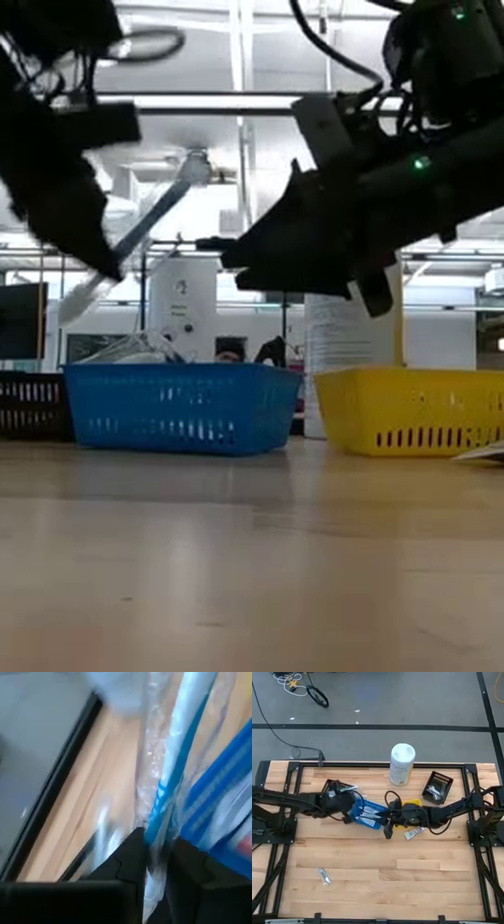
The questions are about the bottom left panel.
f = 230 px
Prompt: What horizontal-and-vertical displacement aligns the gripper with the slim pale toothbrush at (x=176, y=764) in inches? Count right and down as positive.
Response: (0.2, -1.5)

